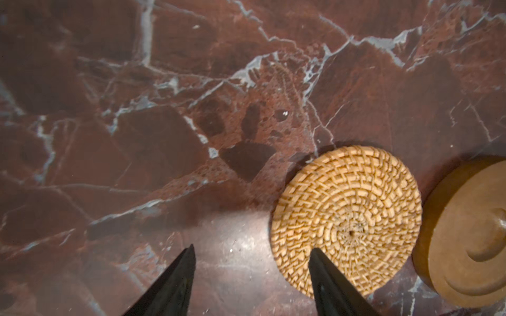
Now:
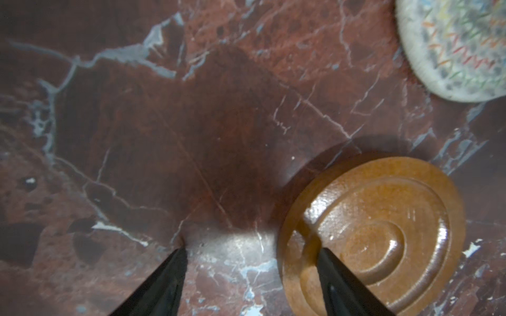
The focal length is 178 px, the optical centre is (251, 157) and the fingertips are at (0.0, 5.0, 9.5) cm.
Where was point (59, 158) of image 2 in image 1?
[310, 102]
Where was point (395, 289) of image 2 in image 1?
[494, 270]
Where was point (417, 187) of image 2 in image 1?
out of view
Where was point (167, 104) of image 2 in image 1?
[390, 84]
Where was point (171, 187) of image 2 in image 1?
[369, 144]
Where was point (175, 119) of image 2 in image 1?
[391, 96]
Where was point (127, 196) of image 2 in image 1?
[339, 143]
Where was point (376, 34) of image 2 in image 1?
out of view
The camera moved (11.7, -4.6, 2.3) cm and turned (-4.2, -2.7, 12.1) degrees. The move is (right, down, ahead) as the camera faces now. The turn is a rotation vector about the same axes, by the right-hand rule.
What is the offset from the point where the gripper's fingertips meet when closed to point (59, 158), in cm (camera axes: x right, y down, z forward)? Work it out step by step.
In image 1: (310, 102)
Lens distortion: small
Corrected for the turn = (310, 102) rotated by (4.2, 2.7, -12.1) degrees = (306, 74)
Parallax in x = 306 - 59 = 247 px
Pixels from centre = 306 - 251 = 55 px
Depth = (focal length * move right - pixels from centre * move ahead) / parallax = (178 * 11.7 - 55 * 2.3) / 247 = (2082.6 - 126.5) / 247 = 1956.1 / 247 = 7.9 cm
Right of the camera = (x - centre x) * depth / focal length = (59 - 251) * 7.9 / 178 = -8.5 cm
Down from the camera = (y - centre y) * depth / focal length = (158 - 157) * 7.9 / 178 = 0.0 cm
From the fingertips = (right, down, depth) - fingertips = (-8.5, 0.0, 7.9) - (0.0, 5.0, 9.5) = (-8.5, -5.0, -1.6) cm
Would closing now pinch that exact spot? no
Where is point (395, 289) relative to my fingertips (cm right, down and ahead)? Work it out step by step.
In image 1: (494, 270)
Lens distortion: small
Corrected for the turn = (494, 270) rotated by (4.2, 2.7, -12.1) degrees = (529, 205)
Parallax in x = 529 - 395 = 134 px
Pixels from centre = 529 - 251 = 278 px
Depth = (focal length * move right - pixels from centre * move ahead) / parallax = (178 * 11.7 - 278 * 2.3) / 134 = (2082.6 - 639.4) / 134 = 1443.2 / 134 = 10.8 cm
Right of the camera ~ 8.8 cm
Down from the camera ~ 7.6 cm
From the fingertips = (right, down, depth) - fingertips = (8.8, 7.6, 10.8) - (0.0, 5.0, 9.5) = (8.8, 2.6, 1.3) cm
Would closing now pinch that exact spot? no
